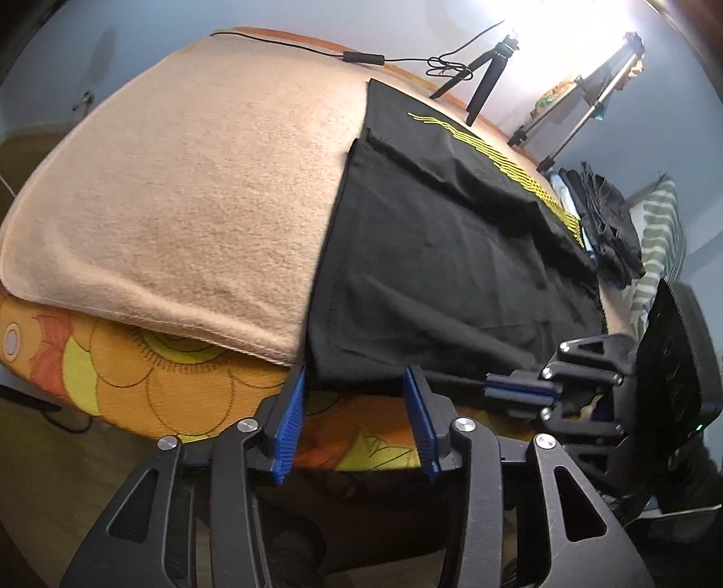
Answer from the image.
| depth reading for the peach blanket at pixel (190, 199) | 141 millimeters |
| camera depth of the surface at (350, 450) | 125 millimeters |
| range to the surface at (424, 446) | 81 millimeters |
